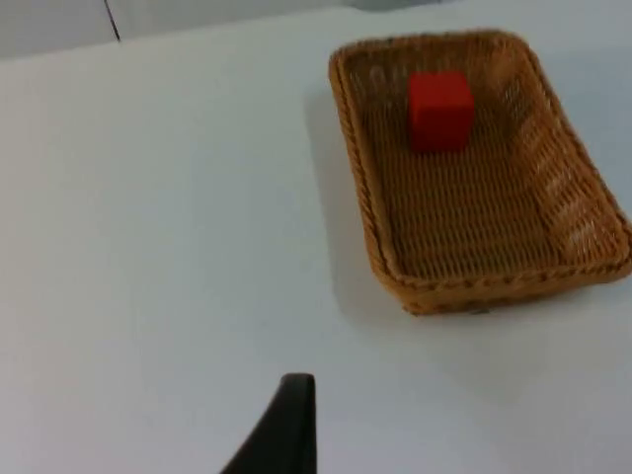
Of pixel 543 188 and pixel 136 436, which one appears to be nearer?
pixel 136 436

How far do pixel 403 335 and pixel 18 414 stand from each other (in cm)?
28.2

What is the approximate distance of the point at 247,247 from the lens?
517 mm

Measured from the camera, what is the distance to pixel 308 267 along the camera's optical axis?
501mm

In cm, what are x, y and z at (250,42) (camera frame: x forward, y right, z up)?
(71.0, -8.1, 23.9)

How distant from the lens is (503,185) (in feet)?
1.735

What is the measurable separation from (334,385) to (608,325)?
0.690ft

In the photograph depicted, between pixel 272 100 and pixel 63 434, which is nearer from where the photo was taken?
pixel 63 434

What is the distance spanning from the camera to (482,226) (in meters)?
0.500

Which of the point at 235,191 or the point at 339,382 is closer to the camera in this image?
the point at 339,382

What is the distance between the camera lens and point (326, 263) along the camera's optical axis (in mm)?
503

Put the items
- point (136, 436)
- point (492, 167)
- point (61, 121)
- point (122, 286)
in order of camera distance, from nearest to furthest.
point (136, 436)
point (122, 286)
point (492, 167)
point (61, 121)

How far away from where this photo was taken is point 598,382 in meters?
0.427

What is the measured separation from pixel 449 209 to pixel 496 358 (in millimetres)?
134

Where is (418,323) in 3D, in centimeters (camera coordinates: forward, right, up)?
(46.3, 7.5, -5.8)

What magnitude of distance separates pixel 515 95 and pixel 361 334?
0.277 metres

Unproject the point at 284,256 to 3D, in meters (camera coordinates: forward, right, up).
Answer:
(0.509, -0.029, -0.007)

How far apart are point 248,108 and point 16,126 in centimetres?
24.0

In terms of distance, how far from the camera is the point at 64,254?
52.2cm

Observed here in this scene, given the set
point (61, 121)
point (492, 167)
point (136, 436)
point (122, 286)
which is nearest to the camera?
point (136, 436)

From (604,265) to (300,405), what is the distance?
0.345 m

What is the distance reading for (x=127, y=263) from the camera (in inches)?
20.17

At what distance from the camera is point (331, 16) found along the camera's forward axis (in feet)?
2.416
